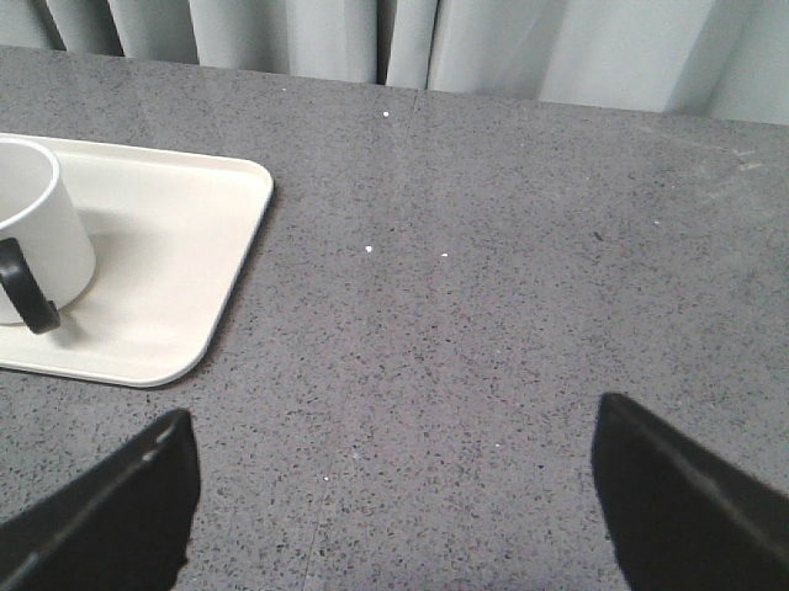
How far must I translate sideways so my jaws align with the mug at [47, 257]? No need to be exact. It comes to 22 cm to the left.
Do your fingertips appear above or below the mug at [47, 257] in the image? The fingertips appear below the mug at [47, 257] in the image.
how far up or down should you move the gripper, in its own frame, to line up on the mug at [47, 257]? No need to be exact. It's 5 cm down in the gripper's frame.
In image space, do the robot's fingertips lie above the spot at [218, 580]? Yes.
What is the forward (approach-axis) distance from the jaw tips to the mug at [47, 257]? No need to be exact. About 26 cm, forward only.
